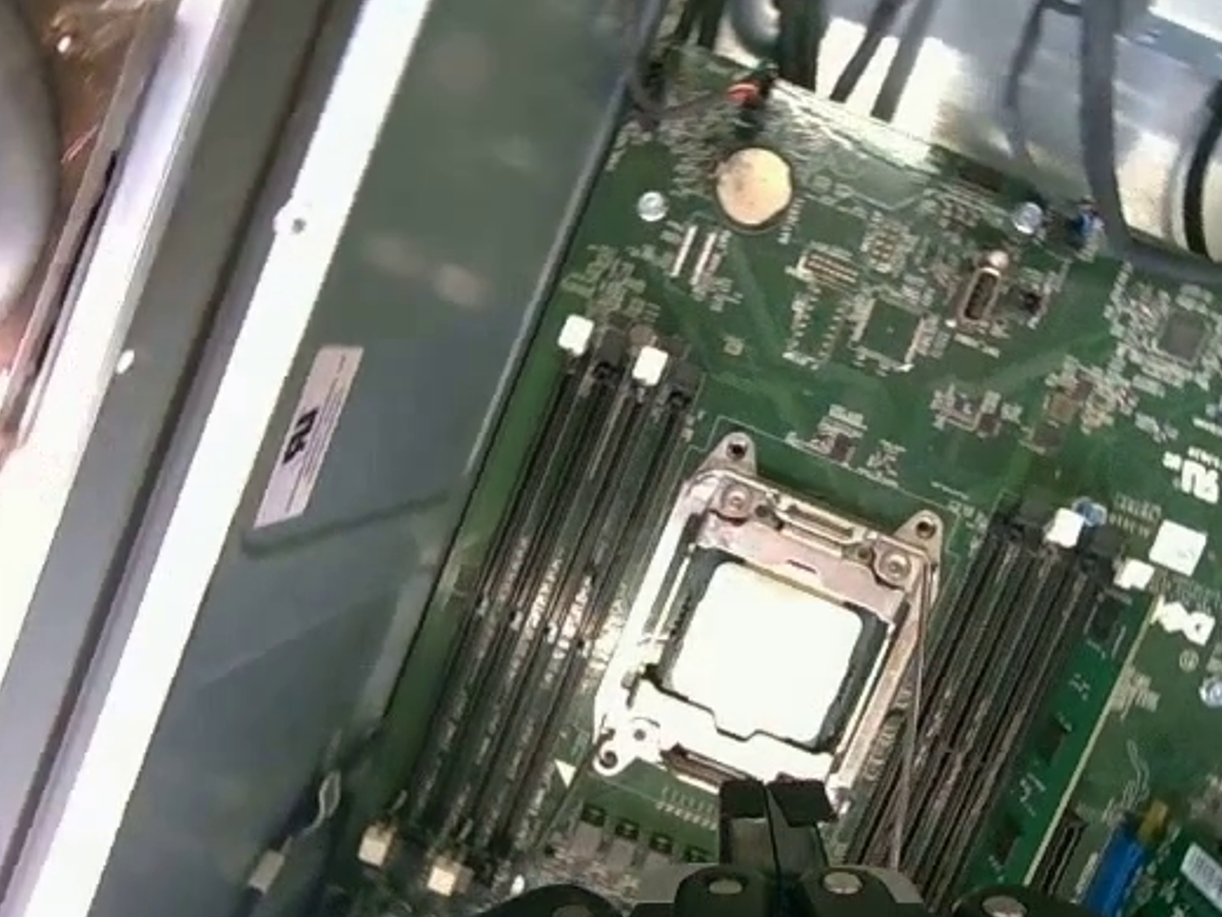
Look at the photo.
Operator: In the photo, compared with the silvery cpu, is the socket down or up? Return JSON.
Robot: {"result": "up"}
Operator: Is the silvery cpu narrower than a width of 23 millimeters? Return JSON.
Robot: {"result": false}
